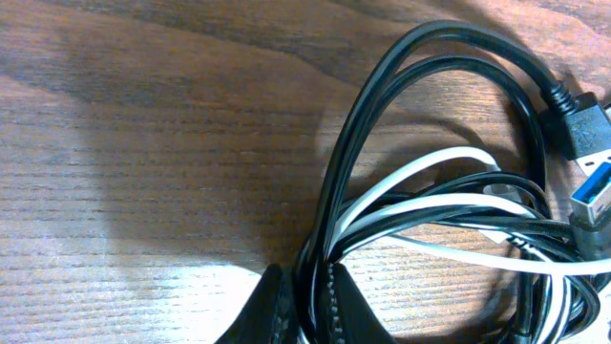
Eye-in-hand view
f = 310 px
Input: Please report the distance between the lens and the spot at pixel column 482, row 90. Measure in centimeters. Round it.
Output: 10 centimeters
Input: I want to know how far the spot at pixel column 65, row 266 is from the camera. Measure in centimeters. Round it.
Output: 9 centimeters
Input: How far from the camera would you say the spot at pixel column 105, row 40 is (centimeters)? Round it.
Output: 7 centimeters
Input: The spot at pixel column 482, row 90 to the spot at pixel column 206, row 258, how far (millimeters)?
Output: 100 millimeters
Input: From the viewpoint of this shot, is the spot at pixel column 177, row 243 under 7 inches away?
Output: Yep
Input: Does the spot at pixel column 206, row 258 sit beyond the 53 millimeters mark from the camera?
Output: Yep
